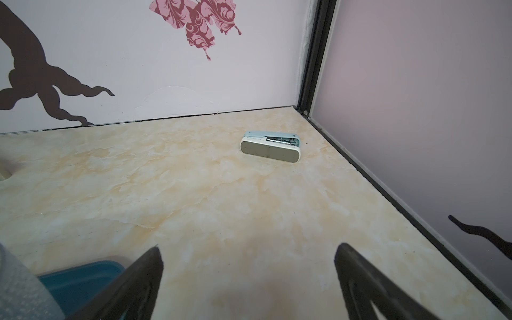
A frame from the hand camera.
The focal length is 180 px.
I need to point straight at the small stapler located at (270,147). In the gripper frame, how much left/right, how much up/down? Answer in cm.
right 3.4 cm, then down 4.1 cm

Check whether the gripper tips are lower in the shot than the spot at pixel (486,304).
no

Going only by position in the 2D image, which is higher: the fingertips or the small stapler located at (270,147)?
the small stapler located at (270,147)

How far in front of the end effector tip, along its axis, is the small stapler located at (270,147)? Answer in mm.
about 223 mm

